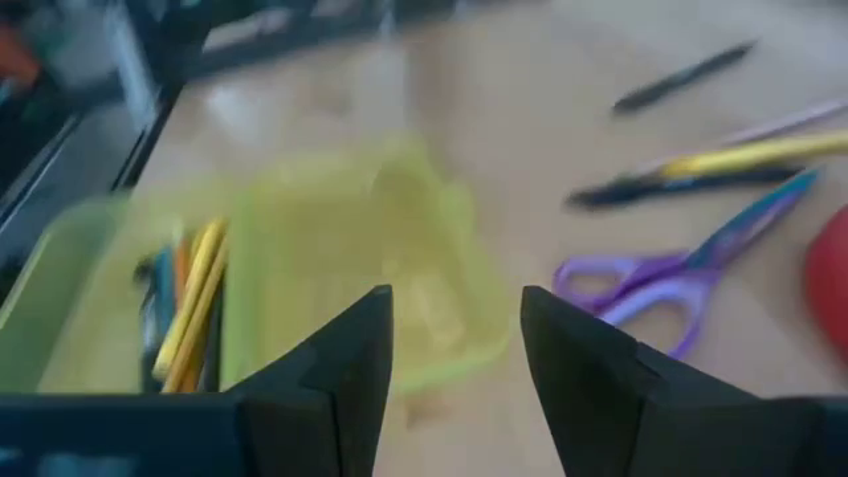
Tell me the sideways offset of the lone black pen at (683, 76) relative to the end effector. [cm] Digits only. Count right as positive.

+21.8

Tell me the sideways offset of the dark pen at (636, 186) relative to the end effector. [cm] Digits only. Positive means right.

+13.3

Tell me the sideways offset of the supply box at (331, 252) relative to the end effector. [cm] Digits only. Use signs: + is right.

-7.6

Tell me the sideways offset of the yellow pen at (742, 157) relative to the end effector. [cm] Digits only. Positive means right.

+20.0

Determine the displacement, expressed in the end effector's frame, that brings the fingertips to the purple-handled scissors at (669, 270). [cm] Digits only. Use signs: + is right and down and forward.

+12.4, +4.3, +11.6

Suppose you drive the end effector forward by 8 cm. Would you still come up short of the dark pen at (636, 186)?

yes

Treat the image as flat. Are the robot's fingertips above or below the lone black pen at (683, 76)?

below

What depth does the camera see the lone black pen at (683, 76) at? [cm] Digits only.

37.4

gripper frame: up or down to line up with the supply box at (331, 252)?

down

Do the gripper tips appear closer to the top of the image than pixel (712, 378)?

yes

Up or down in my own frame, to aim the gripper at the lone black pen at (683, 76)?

up

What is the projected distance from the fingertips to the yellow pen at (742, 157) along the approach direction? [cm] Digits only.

18.6

